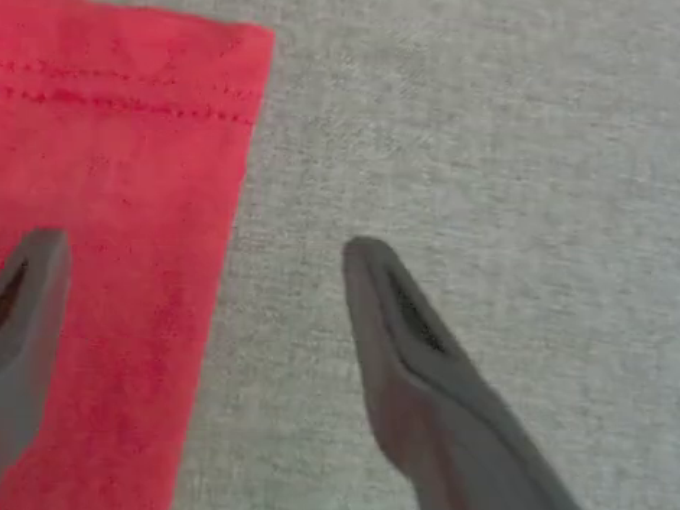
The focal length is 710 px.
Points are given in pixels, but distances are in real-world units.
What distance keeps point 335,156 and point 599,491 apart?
9.7cm

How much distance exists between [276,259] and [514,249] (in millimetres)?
57

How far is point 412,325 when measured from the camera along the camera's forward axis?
9.6cm

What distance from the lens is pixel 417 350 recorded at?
0.091 meters

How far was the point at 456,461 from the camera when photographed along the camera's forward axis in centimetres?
7.9

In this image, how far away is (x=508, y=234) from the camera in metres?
0.179

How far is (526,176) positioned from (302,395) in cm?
7.5

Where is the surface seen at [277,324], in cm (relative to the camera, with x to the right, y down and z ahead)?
(-1.3, 1.5, 15.7)

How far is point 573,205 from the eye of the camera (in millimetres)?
187

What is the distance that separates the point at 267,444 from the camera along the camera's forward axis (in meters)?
0.155

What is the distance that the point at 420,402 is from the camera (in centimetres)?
8.7

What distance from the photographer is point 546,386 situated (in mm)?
180

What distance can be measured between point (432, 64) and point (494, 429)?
0.377ft

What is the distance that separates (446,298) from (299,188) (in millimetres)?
41

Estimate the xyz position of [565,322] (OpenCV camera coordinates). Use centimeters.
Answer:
(5.1, 1.5, 18.3)

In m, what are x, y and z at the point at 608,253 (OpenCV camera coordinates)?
(0.063, -0.001, 0.190)

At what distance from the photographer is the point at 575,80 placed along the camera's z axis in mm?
190
